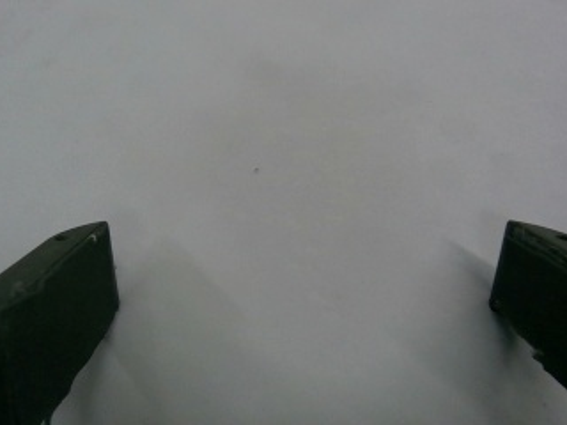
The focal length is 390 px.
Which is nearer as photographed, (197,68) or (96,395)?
(96,395)

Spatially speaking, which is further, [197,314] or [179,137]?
[179,137]

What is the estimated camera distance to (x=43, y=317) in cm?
6.0

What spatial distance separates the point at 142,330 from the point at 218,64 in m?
0.088

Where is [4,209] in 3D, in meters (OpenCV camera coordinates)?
(-0.078, -0.001, 0.105)

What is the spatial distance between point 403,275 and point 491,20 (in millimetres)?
105

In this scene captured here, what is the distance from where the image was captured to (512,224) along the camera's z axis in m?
0.081

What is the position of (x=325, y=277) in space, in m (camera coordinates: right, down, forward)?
(0.011, 0.016, 0.099)

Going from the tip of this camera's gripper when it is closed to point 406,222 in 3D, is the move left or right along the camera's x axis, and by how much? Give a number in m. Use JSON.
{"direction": "right", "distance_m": 0.029}

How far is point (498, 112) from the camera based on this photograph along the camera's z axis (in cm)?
12.3

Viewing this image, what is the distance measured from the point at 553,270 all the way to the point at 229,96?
0.097m

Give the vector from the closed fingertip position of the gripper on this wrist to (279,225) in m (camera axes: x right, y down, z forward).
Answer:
(-0.006, -0.003, -0.008)

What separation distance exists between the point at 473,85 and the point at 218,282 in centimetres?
10.3

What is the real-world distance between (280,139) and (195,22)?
6.0cm

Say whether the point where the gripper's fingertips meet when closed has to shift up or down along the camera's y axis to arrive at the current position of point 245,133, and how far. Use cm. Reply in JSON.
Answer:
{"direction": "up", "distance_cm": 3.0}

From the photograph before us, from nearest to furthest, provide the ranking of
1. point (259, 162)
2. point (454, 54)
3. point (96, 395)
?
point (96, 395)
point (259, 162)
point (454, 54)

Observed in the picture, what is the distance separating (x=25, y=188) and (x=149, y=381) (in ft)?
0.218

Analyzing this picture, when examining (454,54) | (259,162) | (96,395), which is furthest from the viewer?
(454,54)

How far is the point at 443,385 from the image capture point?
0.089 meters

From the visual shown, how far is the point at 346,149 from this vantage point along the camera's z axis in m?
0.116

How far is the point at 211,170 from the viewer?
0.365ft

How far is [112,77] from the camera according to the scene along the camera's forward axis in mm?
126

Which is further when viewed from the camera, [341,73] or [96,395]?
[341,73]

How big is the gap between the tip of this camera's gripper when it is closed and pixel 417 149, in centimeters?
4.4

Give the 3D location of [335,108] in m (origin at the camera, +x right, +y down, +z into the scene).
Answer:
(0.016, -0.033, 0.122)

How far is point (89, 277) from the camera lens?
7.3 centimetres

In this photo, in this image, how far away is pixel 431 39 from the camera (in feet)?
0.447
